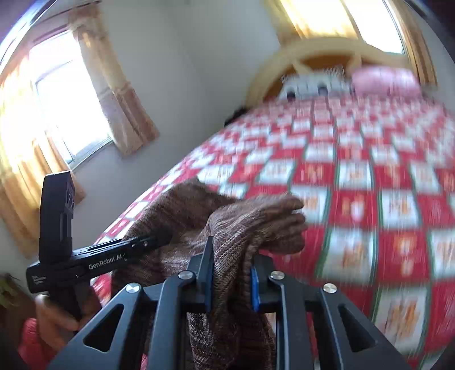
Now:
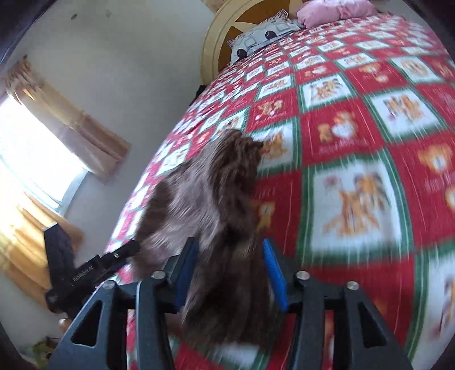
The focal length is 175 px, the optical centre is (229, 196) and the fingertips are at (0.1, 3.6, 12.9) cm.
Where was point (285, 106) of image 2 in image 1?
[324, 175]
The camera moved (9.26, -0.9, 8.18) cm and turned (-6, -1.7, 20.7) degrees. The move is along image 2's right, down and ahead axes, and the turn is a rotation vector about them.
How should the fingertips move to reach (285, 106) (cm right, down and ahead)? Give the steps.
In image 1: (324, 175)
Lens distortion: too large to triangulate
Estimated depth ≈ 23.6 cm
Right of the camera ≈ 8.7 cm
Down from the camera ≈ -14.0 cm
Offset = (right, down, depth) − fingertips = (8.7, -14.0, 23.6) − (0.1, 3.6, 12.9) = (8.6, -17.6, 10.7) cm
Between the fingers? no
